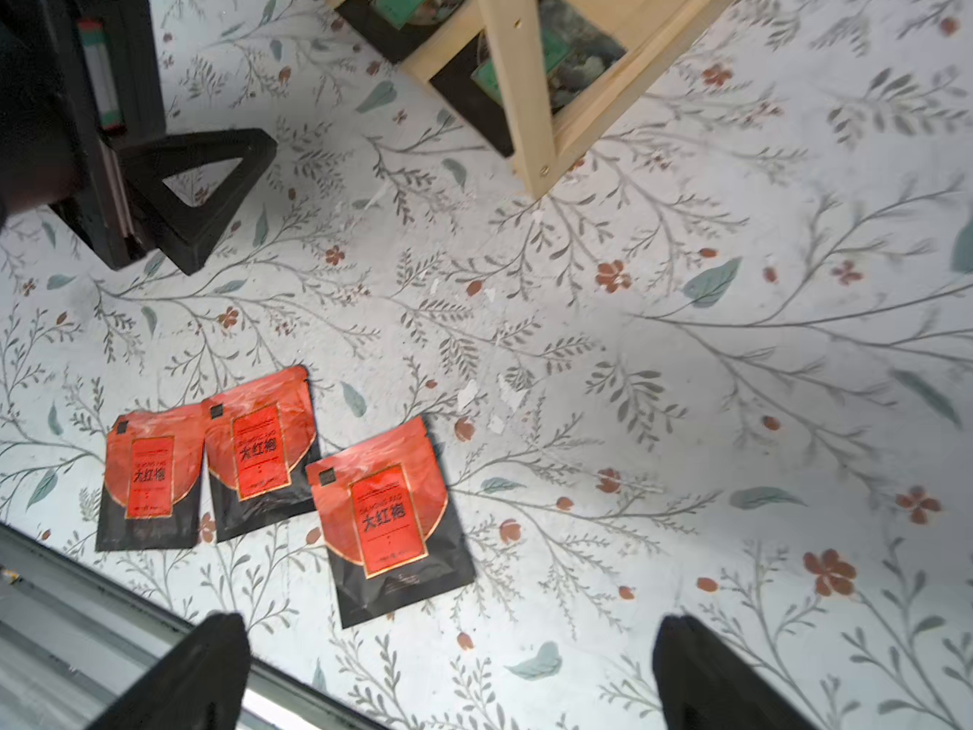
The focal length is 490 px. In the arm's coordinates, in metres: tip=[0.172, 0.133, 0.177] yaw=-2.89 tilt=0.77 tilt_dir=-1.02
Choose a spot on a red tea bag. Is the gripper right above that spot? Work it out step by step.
Red tea bag: at (150, 499)
Going straight down, the gripper lands at: (550, 557)
Gap right in the image ~ -0.263 m
Gap up in the image ~ 0.025 m
Image right, in the arm's axes = (cos(yaw), sin(yaw)) = (cos(-2.89), sin(-2.89)) = (-0.969, -0.249)
Image up, in the arm's axes = (-sin(yaw), cos(yaw)) = (0.249, -0.969)
Move = gap right * image right + gap up * image up = -0.263 * (-0.969, -0.249) + 0.025 * (0.249, -0.969) = (0.261, 0.041) m
New position = tip + move = (0.172, 0.133) + (0.261, 0.041) = (0.433, 0.174) m
Length of the move = sqrt(0.261**2 + 0.041**2) = 0.264 m
Lined up (within 0.02 m)? 0.264 >= 0.02, so no
